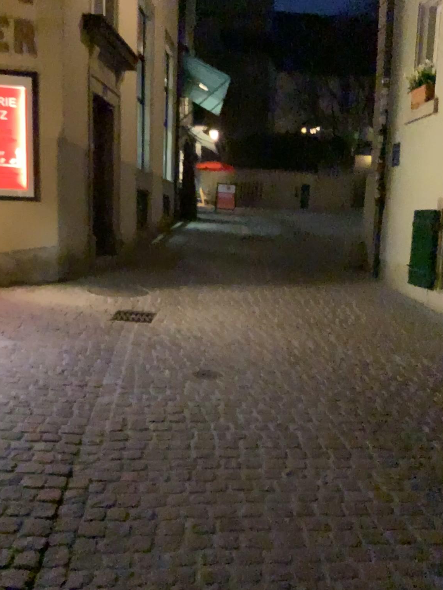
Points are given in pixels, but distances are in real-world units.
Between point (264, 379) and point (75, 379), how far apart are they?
1193mm

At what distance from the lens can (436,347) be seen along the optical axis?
490 centimetres

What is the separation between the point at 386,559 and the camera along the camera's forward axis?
2.11 metres

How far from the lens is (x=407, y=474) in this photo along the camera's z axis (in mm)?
2743

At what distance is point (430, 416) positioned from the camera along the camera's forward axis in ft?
11.3

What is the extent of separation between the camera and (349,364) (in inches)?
172

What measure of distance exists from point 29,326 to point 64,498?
2.67 metres

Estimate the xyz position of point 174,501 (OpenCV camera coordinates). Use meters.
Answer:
(-0.19, 0.83, 2.47)

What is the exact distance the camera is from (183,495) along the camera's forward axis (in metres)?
2.52

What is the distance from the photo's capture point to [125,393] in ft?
11.9

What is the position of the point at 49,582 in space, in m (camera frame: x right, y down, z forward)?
(-0.54, 0.91, 1.94)

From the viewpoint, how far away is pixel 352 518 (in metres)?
2.37

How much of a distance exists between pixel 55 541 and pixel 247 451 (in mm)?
1063

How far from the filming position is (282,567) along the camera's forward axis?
6.73 feet

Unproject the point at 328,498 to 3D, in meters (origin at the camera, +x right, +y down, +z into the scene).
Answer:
(0.44, 0.83, 2.52)
